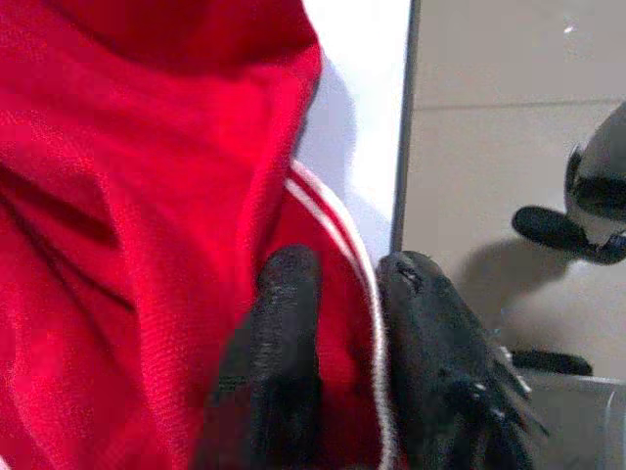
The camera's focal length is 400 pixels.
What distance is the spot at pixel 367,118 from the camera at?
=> Roughly 114 millimetres
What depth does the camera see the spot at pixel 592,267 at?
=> Roughly 665 millimetres
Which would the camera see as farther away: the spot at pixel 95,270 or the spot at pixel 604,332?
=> The spot at pixel 604,332
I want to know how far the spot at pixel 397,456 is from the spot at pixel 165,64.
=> Roughly 126 millimetres
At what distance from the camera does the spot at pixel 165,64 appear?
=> Roughly 126 millimetres
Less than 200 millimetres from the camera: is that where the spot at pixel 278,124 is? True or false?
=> True
